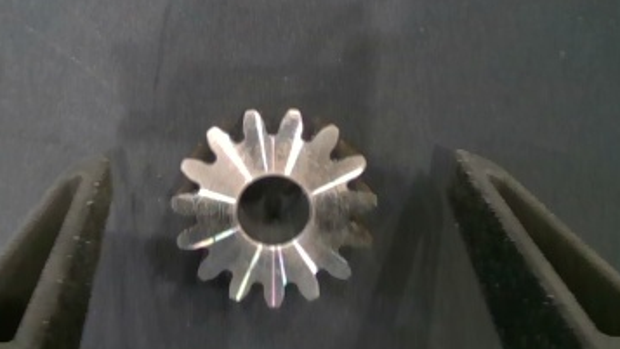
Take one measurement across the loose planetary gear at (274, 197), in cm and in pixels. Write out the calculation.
Actual span ≈ 3.6 cm
Edge pixels: (258, 284), (291, 110)
Apparent span = sqrt((291 - 258)^2 + (284 - 110)^2) = 177 px
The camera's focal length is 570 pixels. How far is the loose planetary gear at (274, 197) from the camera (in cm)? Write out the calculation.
Distance = focal length * actual span / apparent span = 570 * 3.6 / 177 = 11.6 cm
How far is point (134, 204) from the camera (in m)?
0.142
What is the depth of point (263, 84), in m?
0.133
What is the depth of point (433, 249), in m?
0.140
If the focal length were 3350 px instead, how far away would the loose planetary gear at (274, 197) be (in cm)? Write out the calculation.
Distance = focal length * actual span / apparent span = 3350 * 3.6 / 177 = 68.1 cm
